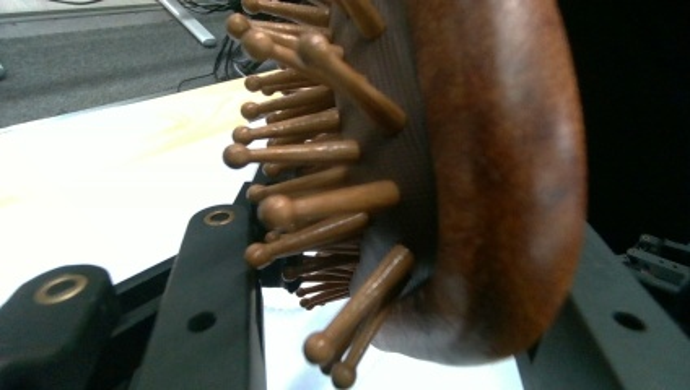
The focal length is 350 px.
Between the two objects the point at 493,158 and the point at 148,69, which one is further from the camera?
the point at 148,69

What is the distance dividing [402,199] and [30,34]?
158.3 cm

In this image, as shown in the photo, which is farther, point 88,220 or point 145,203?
point 145,203

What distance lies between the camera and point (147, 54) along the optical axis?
129.6 centimetres

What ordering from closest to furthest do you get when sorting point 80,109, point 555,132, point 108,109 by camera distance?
point 555,132, point 108,109, point 80,109

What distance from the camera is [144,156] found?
365 mm

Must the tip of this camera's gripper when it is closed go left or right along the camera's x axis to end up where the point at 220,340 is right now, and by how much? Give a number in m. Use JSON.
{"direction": "left", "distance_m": 0.024}

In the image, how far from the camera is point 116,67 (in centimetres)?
119.7

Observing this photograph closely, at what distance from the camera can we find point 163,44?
53.91 inches

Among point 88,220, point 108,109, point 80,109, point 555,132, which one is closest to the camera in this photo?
point 555,132

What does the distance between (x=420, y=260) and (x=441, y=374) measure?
32.5cm

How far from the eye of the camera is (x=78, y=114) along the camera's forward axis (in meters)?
0.377

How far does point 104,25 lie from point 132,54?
0.187 metres

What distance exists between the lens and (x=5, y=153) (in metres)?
0.324

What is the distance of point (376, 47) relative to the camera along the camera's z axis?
6.6cm

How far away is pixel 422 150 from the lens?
0.199ft

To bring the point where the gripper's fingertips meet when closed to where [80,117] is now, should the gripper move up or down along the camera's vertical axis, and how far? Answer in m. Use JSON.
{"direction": "up", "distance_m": 0.079}

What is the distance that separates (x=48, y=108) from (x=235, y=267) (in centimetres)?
127.2

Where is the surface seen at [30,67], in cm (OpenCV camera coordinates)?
(-95.5, -38.8, 106.3)

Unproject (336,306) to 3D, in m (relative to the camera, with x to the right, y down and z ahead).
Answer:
(-0.009, 0.106, 0.336)

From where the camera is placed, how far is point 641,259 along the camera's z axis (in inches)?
13.91

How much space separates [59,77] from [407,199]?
1.401m

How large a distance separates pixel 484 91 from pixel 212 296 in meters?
0.054

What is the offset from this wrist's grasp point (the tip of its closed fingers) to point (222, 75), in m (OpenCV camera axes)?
(-0.492, -0.470, 1.286)

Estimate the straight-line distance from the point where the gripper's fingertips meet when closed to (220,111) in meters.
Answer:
0.394

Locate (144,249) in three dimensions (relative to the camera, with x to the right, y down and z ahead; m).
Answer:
(-0.174, 0.047, 0.303)

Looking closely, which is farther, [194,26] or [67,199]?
[194,26]
